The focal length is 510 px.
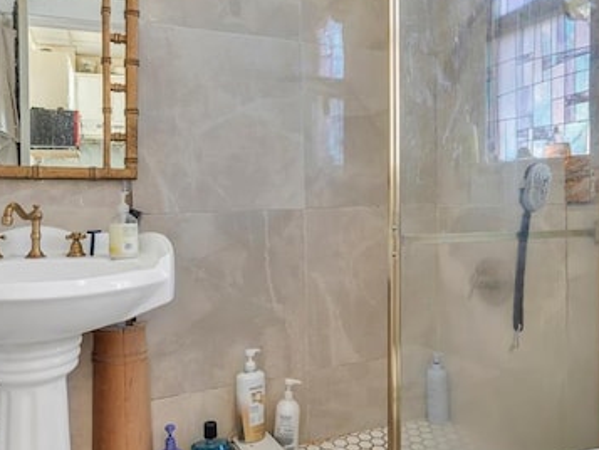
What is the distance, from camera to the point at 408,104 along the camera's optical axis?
1240 millimetres

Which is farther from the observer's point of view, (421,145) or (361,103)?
(361,103)

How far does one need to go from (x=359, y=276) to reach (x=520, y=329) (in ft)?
2.12

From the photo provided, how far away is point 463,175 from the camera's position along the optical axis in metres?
1.39

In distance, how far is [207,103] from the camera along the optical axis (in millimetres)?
1675

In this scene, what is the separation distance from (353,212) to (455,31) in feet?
2.62

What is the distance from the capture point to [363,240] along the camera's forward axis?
77.9 inches

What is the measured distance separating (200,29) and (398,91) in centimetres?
81

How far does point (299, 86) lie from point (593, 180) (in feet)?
3.26

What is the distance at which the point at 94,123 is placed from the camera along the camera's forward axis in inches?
60.6

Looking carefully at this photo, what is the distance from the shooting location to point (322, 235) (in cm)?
190

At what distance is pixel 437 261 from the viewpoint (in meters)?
1.34

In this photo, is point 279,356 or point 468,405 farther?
point 279,356

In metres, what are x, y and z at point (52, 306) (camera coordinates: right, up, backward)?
(-0.52, -0.17, -1.07)

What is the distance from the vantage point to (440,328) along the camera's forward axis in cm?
139

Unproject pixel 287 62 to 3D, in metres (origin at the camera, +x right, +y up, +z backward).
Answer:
(-0.04, 0.58, -1.78)

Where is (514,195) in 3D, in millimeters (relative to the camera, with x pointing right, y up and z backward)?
(614, 86, -1443)

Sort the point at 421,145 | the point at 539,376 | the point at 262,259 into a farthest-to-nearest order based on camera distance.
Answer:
1. the point at 262,259
2. the point at 539,376
3. the point at 421,145

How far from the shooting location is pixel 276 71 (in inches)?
69.6

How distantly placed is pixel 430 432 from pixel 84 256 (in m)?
1.08

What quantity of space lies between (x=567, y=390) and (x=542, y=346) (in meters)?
0.16

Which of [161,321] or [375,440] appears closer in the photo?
[161,321]

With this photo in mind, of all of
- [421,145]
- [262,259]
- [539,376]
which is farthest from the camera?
[262,259]
